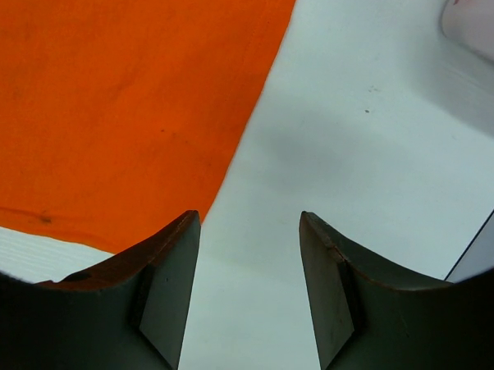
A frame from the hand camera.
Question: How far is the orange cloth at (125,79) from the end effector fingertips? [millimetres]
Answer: 131

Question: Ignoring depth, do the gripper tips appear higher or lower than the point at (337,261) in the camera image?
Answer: higher

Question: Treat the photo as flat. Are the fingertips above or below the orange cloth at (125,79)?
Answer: below

